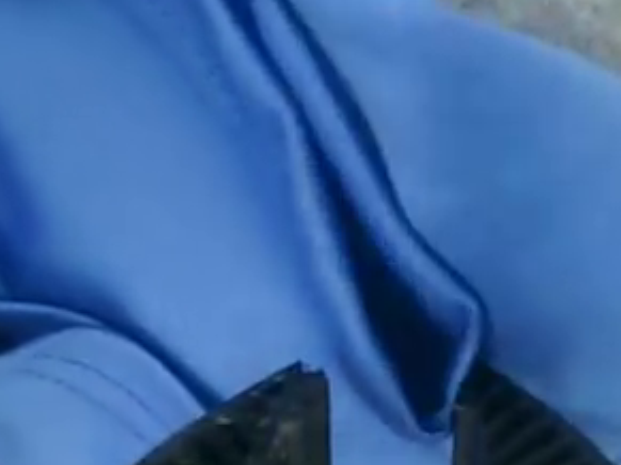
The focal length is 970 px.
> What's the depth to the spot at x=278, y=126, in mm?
The spot at x=278, y=126 is at a depth of 131 mm.
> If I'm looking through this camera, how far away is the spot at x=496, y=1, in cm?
The spot at x=496, y=1 has a depth from the camera of 12.4 cm.
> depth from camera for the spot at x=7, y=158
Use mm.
Looking through the camera, the spot at x=7, y=158 is about 154 mm away.
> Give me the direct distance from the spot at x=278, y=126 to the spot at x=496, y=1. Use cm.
A straight line from the spot at x=278, y=126 to the spot at x=496, y=1 would be 3.3 cm long.
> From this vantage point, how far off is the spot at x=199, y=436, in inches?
The distance between the lens and the spot at x=199, y=436 is 4.5 in.
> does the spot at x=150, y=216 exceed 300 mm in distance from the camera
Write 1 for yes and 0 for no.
0
